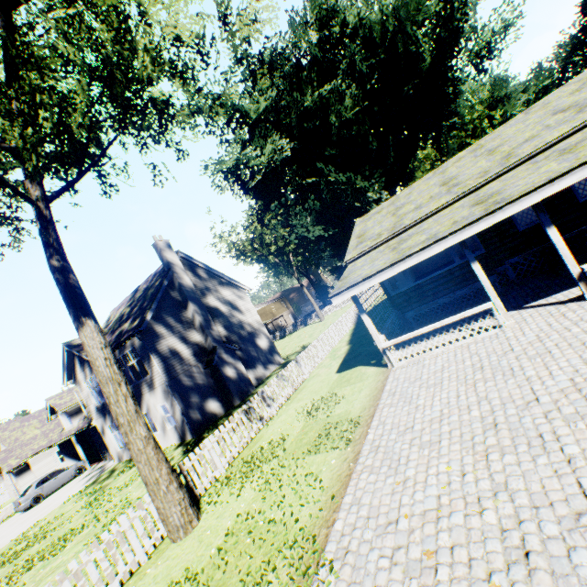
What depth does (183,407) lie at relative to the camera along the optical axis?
1672 centimetres

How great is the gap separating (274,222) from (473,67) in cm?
2854

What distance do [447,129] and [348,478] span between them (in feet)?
177

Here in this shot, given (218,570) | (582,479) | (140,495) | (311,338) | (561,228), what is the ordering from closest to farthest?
(582,479) → (218,570) → (561,228) → (140,495) → (311,338)

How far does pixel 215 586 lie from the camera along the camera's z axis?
5.43 metres

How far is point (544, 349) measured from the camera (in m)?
7.02

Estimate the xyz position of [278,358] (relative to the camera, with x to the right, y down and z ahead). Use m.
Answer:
(-1.29, 5.51, 25.02)

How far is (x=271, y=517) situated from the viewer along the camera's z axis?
255 inches

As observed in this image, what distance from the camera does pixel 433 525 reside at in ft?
14.3

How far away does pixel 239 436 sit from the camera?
11.1 metres

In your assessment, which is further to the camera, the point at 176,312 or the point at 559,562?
the point at 176,312

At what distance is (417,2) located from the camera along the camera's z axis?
99.8 ft

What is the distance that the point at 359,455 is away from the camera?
6934 mm

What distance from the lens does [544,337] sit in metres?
7.55

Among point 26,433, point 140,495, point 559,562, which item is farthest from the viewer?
point 26,433

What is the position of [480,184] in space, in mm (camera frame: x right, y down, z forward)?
(7189, -4186, 11305)

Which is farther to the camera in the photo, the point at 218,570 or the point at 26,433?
the point at 26,433

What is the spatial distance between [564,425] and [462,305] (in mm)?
9632

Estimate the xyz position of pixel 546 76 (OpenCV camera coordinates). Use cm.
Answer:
(5071, -4354, 5891)

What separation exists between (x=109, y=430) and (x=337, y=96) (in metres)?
41.1

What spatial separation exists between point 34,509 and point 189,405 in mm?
16477

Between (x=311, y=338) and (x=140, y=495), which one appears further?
(x=311, y=338)

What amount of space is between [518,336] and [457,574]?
22.2 ft
